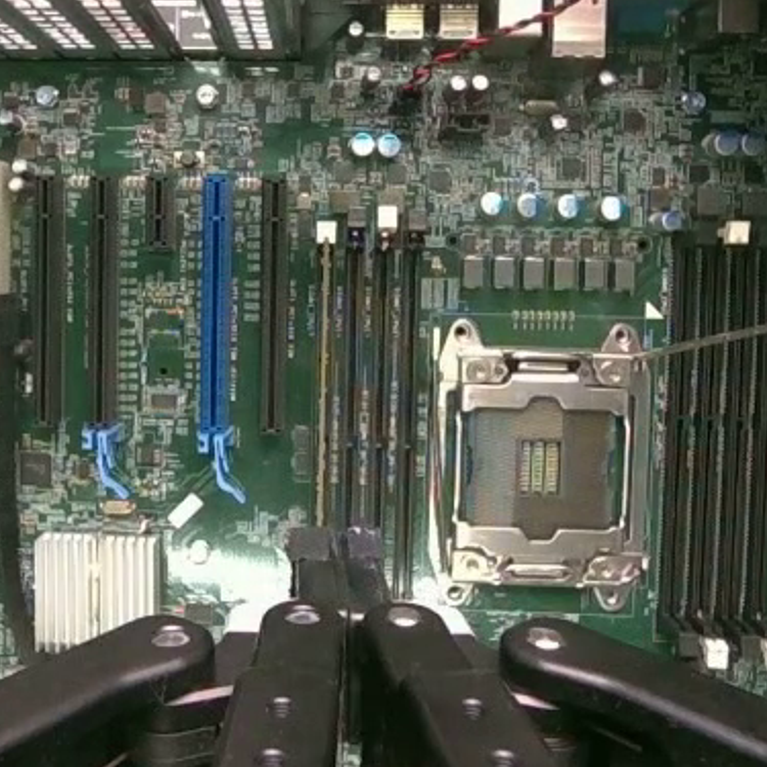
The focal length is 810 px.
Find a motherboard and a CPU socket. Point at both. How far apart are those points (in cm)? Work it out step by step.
Motherboard: at (334, 295), depth ≈ 28.7 cm
CPU socket: at (538, 430), depth ≈ 28.4 cm
Gap in the image plane ≈ 8.6 cm
Depth gap = 28.7 - 28.4 = 0.3 cm
Distance = √(gap in the image plane² + depth gap²) = √(8.6² + 0.3²) = 8.6 cm
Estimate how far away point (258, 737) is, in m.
0.08
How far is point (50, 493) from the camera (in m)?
0.30
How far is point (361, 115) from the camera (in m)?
0.29
